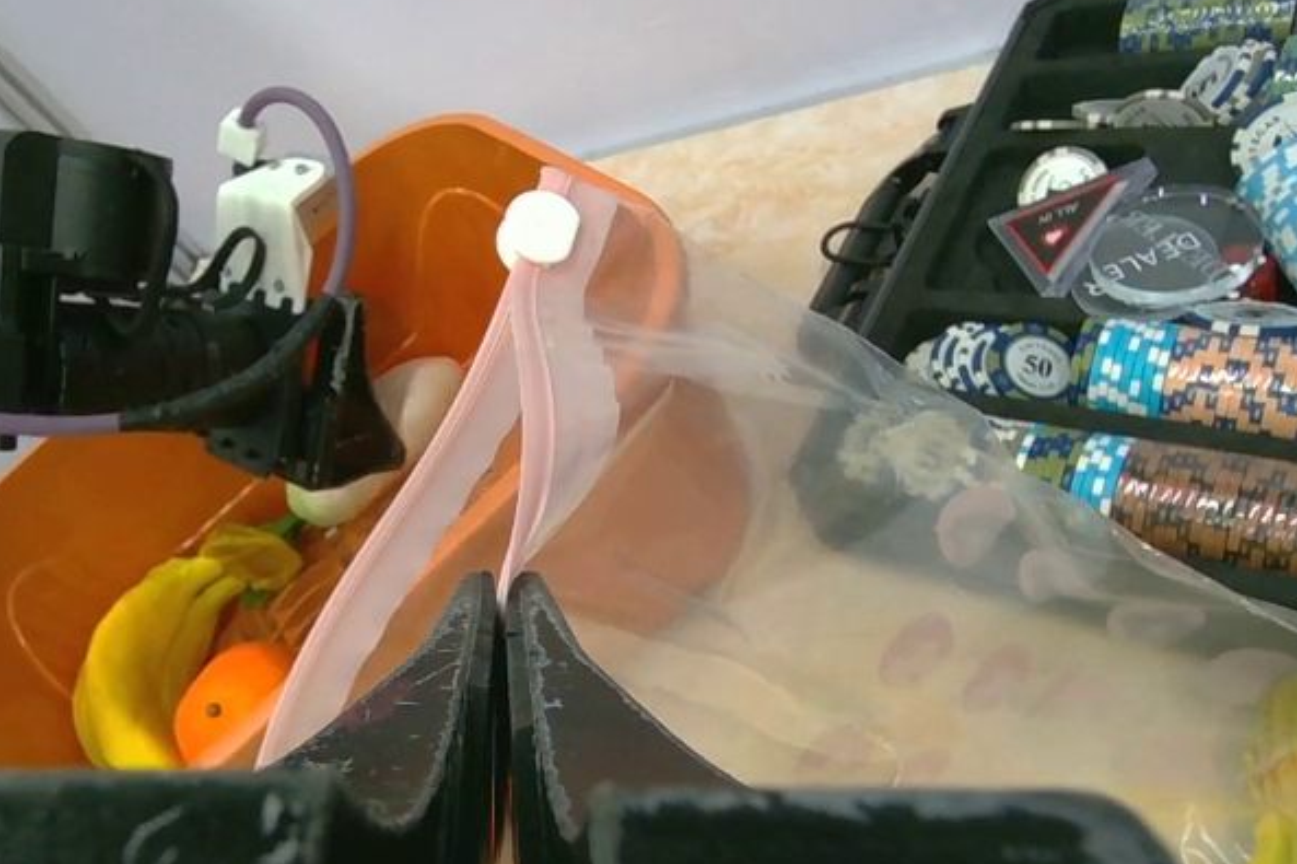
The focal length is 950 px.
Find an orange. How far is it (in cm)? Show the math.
Pixel: (230, 694)
Endpoints: (178, 746), (282, 643)
Apparent size = sqrt((282 - 178)**2 + (746 - 643)**2) = 146 px
Physical size ~ 6.6 cm
Depth = focal length * physical size / apparent size = 950 * 6.6 / 146 = 42.9 cm
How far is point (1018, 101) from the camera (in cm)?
47.1
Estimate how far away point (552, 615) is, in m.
0.122
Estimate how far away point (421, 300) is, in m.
0.544
